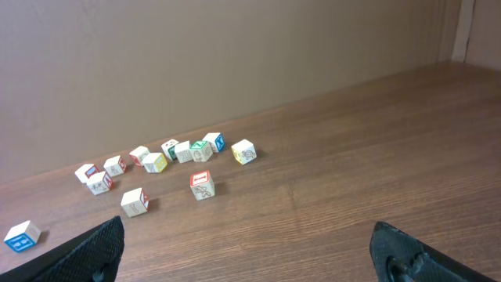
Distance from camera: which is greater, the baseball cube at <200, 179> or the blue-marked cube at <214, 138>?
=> the blue-marked cube
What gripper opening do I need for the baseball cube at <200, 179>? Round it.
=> 3 centimetres
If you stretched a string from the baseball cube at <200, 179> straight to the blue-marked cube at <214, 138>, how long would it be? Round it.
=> 13 centimetres
